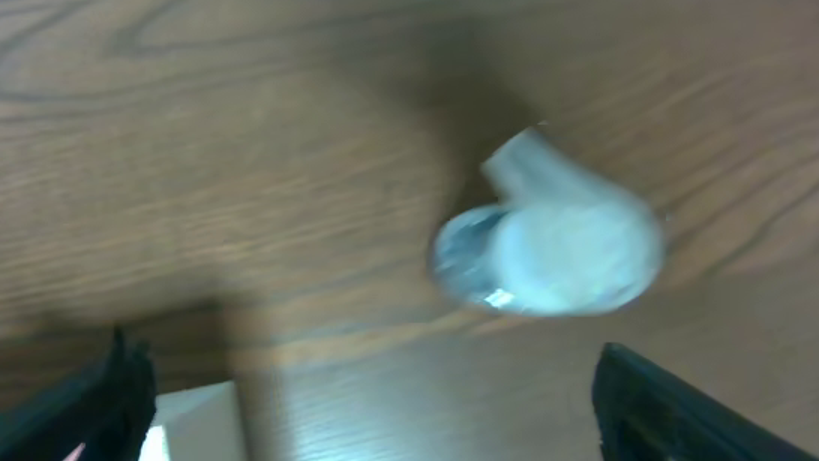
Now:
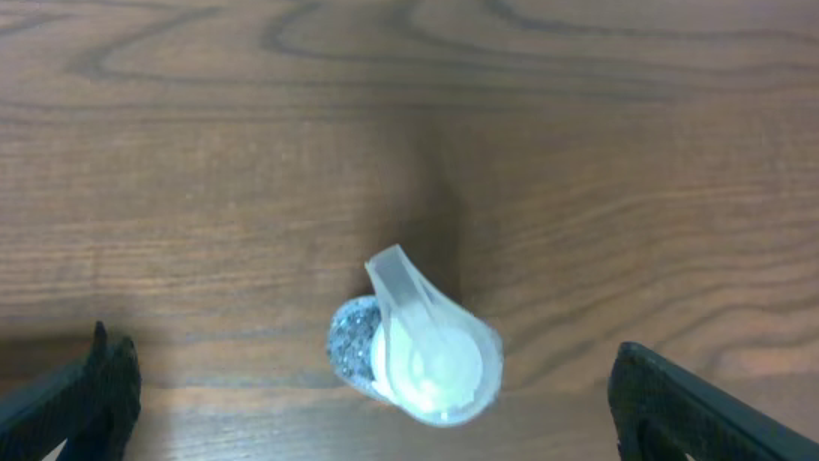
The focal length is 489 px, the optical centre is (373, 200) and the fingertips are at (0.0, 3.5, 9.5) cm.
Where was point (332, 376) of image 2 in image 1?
[439, 302]
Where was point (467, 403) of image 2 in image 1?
[625, 282]
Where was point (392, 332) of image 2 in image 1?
[527, 228]
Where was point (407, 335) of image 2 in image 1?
[544, 227]
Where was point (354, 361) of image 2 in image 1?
[469, 278]
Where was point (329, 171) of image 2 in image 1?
[386, 106]
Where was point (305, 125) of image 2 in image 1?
[356, 62]
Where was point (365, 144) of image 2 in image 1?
[418, 71]
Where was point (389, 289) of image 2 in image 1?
[523, 175]
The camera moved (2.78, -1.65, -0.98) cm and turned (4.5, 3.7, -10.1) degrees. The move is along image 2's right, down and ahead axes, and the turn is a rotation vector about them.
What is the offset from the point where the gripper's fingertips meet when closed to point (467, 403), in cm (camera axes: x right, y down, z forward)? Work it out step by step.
Match in image 1: (625, 282)
Lens distortion: small
Without the rotation = (625, 282) rotated by (-4.5, -3.7, 10.1) degrees = (570, 359)
Shift in x = 570 - 467 = 103 px
Pixels from centre = 570 - 373 = 197 px
Depth = (focal length × move right - pixels from centre × move ahead) / shift = (489 × 2.78 - 197 × (-0.98)) / 103 = (1359.42 - (-193.06)) / 103 = 1552.48 / 103 = 15.1 cm
Right of the camera = (x - centre x) × depth / focal length = (467 - 373) × 15.1 / 489 = 2.9 cm
Down from the camera = (y - centre y) × depth / focal length = (403 - 200) × 15.1 / 489 = 6.3 cm
Offset = (right, down, depth) - fingertips = (2.9, 6.3, 15.1) - (0.0, 3.5, 9.5) = (2.9, 2.8, 5.6) cm
Between the fingers? no
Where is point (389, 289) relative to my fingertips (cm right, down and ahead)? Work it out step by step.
Match in image 1: (523, 175)
Lens distortion: small
Without the rotation = (523, 175) rotated by (-4.5, -3.7, 10.1) degrees = (488, 237)
Shift in x = 488 - 389 = 99 px
Pixels from centre = 488 - 373 = 115 px
Depth = (focal length × move right - pixels from centre × move ahead) / shift = (489 × 2.78 - 115 × (-0.98)) / 99 = (1359.42 - (-112.7)) / 99 = 1472.12 / 99 = 14.9 cm
Right of the camera = (x - centre x) × depth / focal length = (389 - 373) × 14.9 / 489 = 0.5 cm
Down from the camera = (y - centre y) × depth / focal length = (289 - 200) × 14.9 / 489 = 2.7 cm
Offset = (right, down, depth) - fingertips = (0.5, 2.7, 14.9) - (0.0, 3.5, 9.5) = (0.5, -0.8, 5.4) cm
Between the fingers? no
